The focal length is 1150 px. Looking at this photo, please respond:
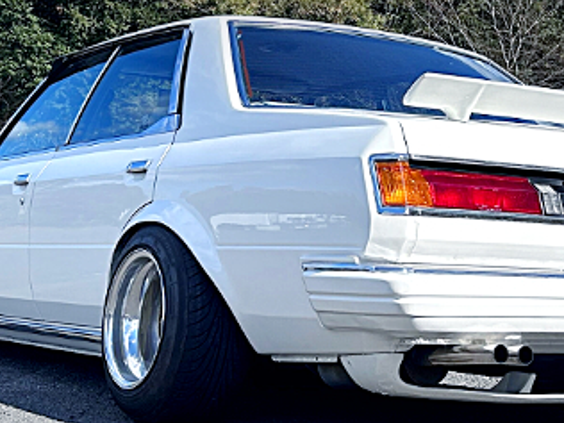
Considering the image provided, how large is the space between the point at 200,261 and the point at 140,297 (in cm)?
53

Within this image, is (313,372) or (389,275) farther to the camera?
(313,372)

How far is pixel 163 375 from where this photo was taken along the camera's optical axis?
13.4 feet

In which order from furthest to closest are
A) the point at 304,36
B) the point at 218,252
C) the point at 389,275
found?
the point at 304,36 → the point at 218,252 → the point at 389,275

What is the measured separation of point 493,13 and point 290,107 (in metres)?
33.5

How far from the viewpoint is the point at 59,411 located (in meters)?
4.73

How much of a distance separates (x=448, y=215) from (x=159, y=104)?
1713 millimetres

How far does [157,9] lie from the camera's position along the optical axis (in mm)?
47777

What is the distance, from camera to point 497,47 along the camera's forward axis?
119 feet

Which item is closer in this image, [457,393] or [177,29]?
[457,393]

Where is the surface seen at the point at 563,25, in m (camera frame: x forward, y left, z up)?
(38.32, -9.54, 6.29)

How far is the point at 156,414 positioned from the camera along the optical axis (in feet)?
13.8

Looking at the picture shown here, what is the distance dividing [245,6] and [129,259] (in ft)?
124

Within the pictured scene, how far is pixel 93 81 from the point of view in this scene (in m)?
5.58

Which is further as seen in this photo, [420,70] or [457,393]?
[420,70]

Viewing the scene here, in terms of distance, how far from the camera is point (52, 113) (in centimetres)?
589

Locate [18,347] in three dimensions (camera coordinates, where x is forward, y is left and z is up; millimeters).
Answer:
(7039, 1565, -803)

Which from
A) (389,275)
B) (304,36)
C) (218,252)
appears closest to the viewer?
(389,275)

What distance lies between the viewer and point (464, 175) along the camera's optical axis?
3.51m

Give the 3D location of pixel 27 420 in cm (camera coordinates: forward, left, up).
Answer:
(453, 97, -79)

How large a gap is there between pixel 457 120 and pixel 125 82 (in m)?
2.01

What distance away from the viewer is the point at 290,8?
132 ft

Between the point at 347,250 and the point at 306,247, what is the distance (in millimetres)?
185
